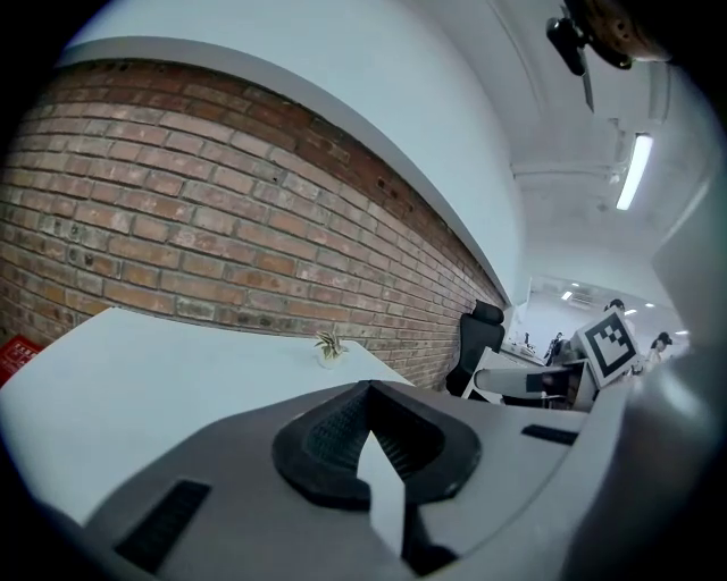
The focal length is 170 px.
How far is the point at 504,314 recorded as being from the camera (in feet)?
8.106

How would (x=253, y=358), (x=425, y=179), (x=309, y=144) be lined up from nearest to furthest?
1. (x=253, y=358)
2. (x=309, y=144)
3. (x=425, y=179)

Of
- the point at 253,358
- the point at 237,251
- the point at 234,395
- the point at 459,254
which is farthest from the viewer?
the point at 459,254

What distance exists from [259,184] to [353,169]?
31.3cm

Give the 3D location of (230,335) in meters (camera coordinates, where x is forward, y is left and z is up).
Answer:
(0.374, 0.353, -0.112)

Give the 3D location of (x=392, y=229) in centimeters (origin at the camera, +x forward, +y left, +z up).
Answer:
(67.1, -11.2, 25.7)

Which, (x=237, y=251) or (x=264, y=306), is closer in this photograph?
(x=237, y=251)

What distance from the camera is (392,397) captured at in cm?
8.5

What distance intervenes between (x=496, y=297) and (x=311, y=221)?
2.470m

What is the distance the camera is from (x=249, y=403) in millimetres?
208

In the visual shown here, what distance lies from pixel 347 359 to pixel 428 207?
30.94 inches

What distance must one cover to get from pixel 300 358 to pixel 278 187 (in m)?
0.463

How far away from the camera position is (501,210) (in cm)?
115.3

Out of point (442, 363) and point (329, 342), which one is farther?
point (442, 363)

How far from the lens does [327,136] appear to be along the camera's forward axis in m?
0.434

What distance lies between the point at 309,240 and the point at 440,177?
22.22 inches

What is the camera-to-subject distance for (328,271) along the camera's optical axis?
0.546m

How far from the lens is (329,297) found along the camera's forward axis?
0.567 metres

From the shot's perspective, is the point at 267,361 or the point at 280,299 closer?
the point at 267,361

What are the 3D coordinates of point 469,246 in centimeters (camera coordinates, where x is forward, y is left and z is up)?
(98.7, -67.4, 29.5)

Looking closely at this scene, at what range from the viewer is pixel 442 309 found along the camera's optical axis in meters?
1.046

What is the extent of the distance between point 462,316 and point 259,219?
4.647 feet

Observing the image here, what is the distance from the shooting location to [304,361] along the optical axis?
39.8 cm
